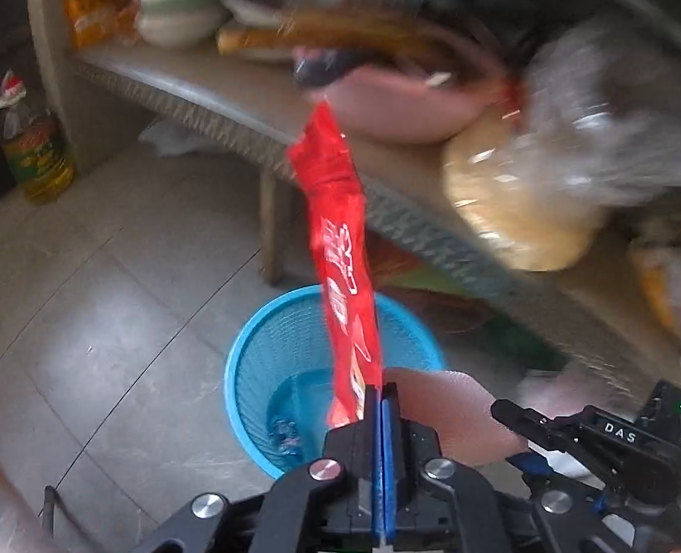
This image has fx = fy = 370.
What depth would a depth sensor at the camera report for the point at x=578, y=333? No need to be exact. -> 11 inches
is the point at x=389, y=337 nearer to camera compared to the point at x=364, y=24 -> no
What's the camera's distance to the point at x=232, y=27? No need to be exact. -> 18 inches
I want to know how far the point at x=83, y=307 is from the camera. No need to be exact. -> 24 inches
